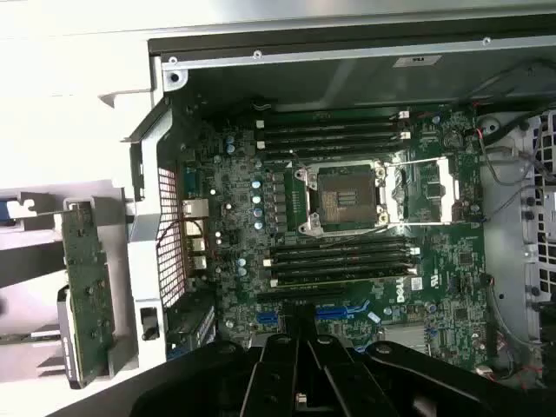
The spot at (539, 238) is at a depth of 0.365 m.
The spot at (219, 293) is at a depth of 0.357 m.
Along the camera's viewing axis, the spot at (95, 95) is 0.205 m out.
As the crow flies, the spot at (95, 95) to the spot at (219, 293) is 0.223 m.
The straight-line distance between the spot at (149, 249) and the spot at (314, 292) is 0.200 m.
